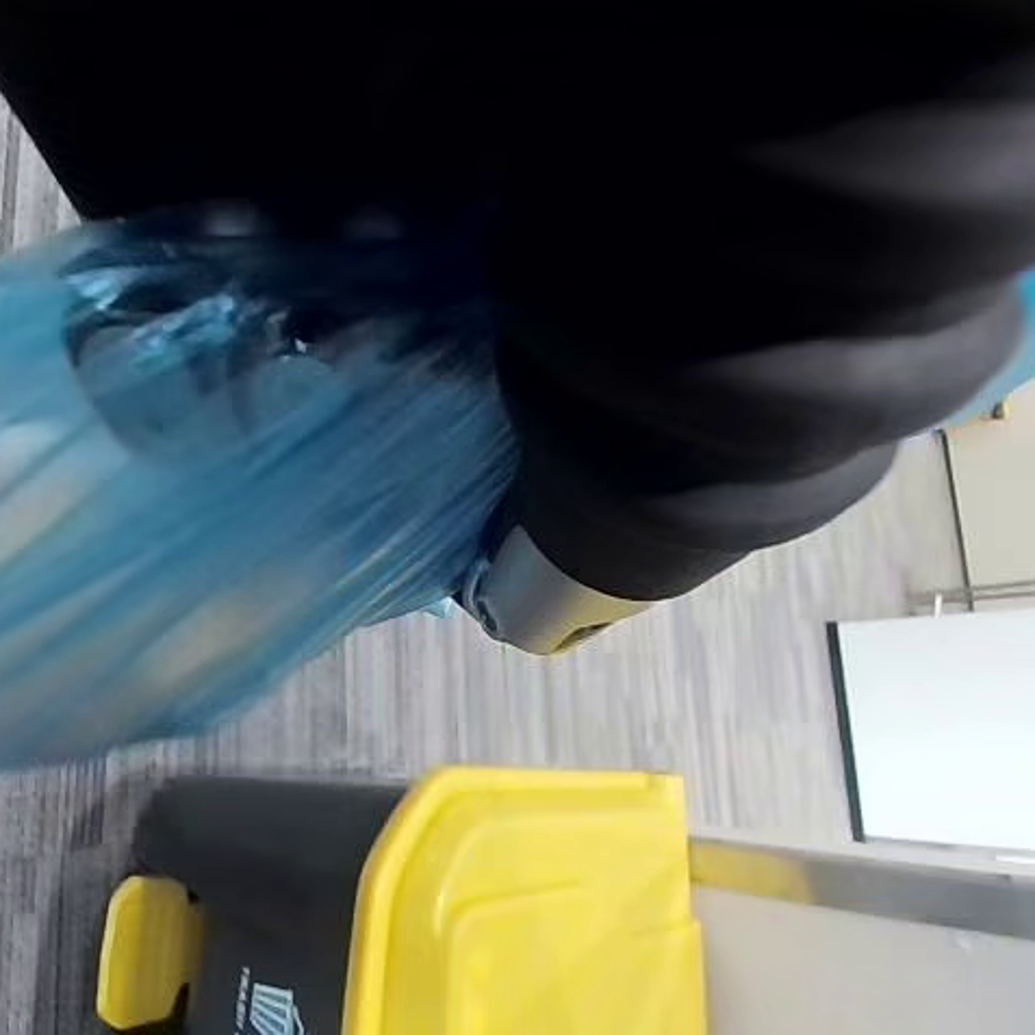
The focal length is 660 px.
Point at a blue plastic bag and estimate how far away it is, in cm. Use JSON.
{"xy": [77, 491], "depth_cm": 8.3}
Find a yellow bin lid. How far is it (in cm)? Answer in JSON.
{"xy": [524, 905], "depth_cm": 37.7}
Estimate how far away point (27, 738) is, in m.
0.096
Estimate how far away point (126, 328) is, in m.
0.081
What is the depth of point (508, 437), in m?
0.093
